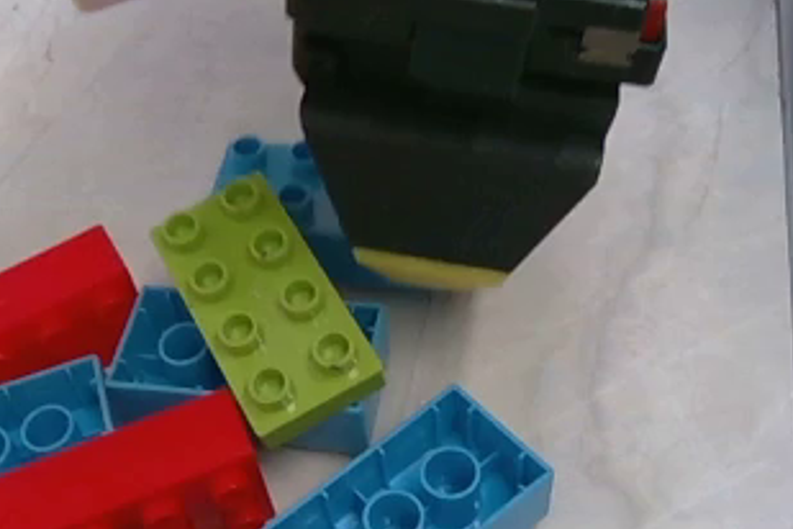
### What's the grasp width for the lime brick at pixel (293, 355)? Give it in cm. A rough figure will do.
3 cm.

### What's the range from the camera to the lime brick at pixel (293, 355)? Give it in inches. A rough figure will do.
9 in.

